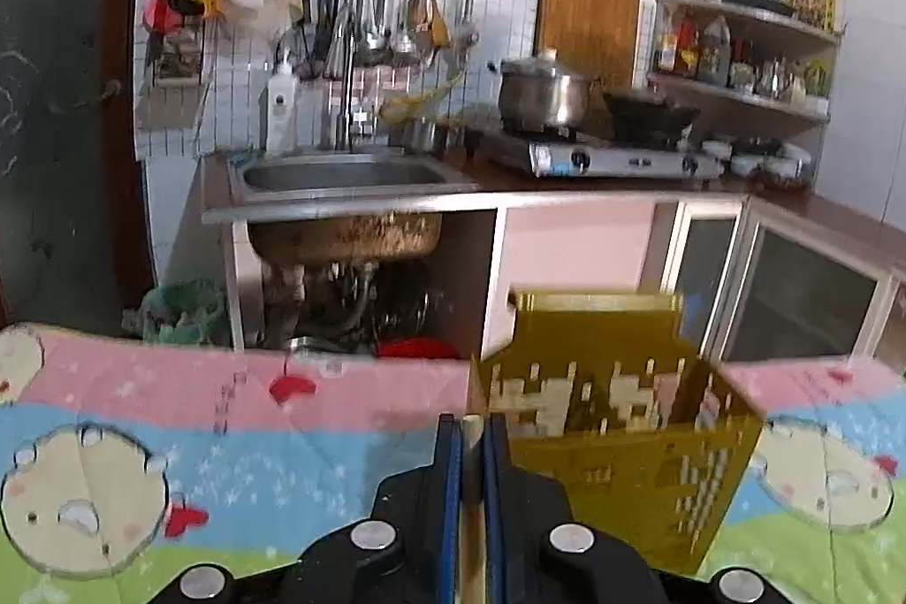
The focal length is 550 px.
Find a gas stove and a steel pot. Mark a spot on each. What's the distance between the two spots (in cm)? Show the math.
Gas stove: at (541, 155), depth ≈ 123.6 cm
Steel pot: at (541, 95), depth ≈ 130.7 cm
Offset across the image ≈ 18.0 cm
Depth offset = 130.7 - 123.6 = 7.1 cm
Straight-line distance = √(offset across the image² + depth offset²) = √(18.0² + 7.1²) = 19.3 cm
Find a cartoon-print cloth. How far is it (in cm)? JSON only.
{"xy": [79, 470], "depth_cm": 30.9}
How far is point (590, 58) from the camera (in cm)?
172.8
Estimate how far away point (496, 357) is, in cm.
29.7
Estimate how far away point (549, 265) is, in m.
1.366
